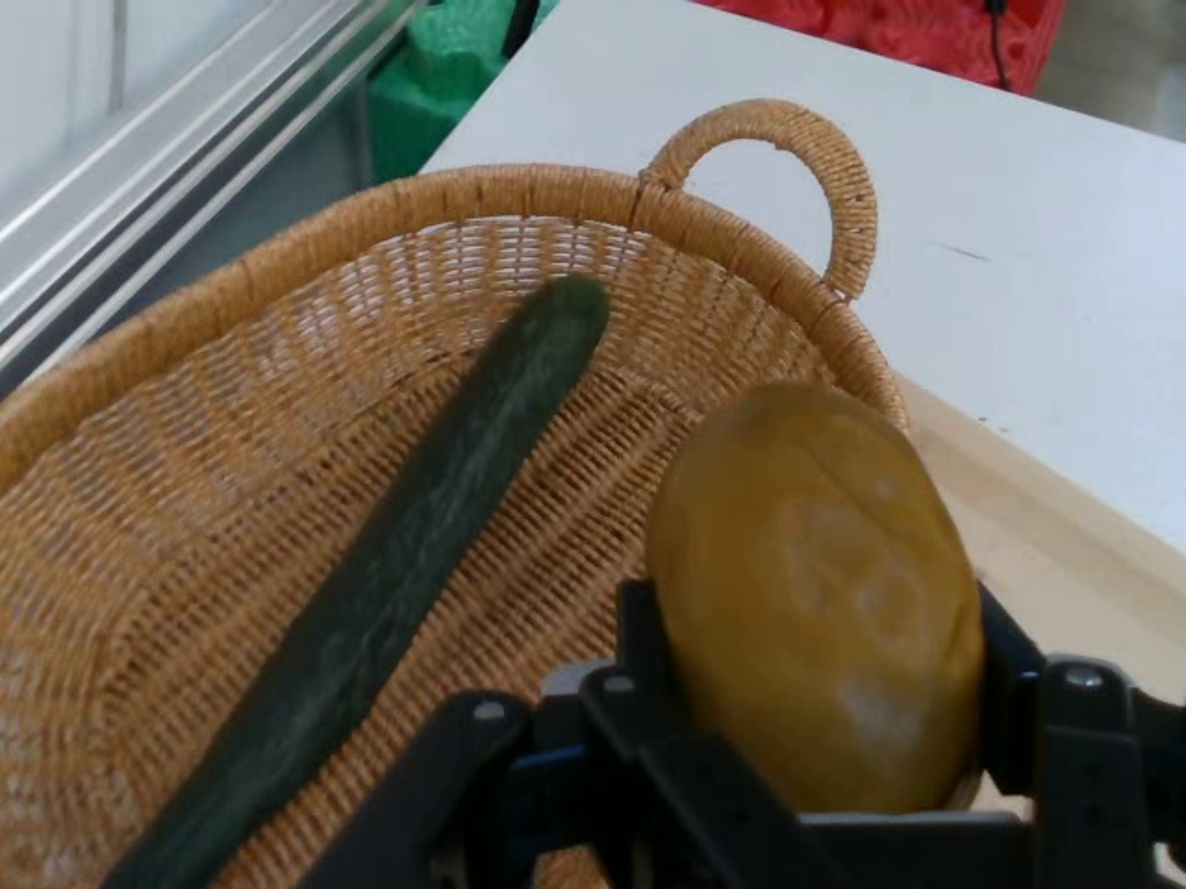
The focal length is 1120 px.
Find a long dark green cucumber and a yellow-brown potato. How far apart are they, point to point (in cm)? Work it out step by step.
Long dark green cucumber: pixel (378, 576), depth ~ 36.2 cm
Yellow-brown potato: pixel (816, 593), depth ~ 14.9 cm
Difference in the image plane ~ 10.2 cm
Depth difference = 36.2 - 14.9 = 21.3 cm
Distance = sqrt(difference in the image plane**2 + depth difference**2) = sqrt(10.2**2 + 21.3**2) = 23.6 cm
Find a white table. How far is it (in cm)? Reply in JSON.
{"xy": [1038, 206], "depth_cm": 62.8}
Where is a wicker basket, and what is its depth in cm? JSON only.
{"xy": [206, 480], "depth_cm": 44.0}
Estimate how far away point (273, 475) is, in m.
0.45
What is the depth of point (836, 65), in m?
0.71
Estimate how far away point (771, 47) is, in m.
0.72
